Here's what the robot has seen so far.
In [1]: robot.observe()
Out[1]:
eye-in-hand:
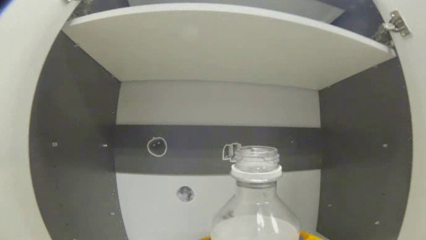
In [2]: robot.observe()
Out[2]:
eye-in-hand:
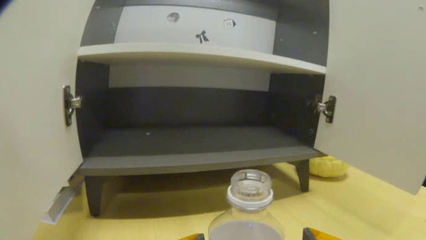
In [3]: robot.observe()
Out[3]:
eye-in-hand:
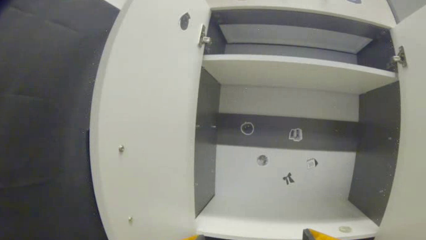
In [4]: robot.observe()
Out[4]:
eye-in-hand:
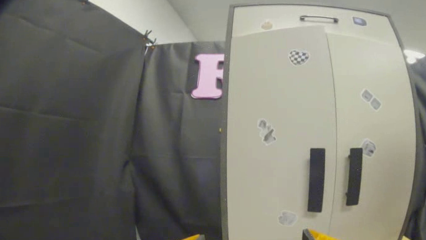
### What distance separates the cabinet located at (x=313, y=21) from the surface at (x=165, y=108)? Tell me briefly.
Best guess: 37.2 inches.

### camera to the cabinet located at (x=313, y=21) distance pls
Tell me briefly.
18.8 inches, roughly.

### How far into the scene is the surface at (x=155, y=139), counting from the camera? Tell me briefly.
Approximately 44.1 inches.

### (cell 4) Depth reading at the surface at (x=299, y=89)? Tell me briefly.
That's 16.7 inches.

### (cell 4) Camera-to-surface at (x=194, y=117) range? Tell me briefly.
Its depth is about 45.9 inches.

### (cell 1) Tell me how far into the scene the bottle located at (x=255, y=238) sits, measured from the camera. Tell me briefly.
3.5 inches.

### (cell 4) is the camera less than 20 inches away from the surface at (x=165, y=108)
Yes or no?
no

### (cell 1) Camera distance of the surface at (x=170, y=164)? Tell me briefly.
17.0 inches, roughly.

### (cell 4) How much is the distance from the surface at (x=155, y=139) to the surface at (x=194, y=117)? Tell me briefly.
Best guess: 10.8 inches.

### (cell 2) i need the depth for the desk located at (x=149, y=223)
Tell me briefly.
That's 12.6 inches.

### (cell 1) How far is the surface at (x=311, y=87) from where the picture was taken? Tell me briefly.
Roughly 19.2 inches from the viewpoint.

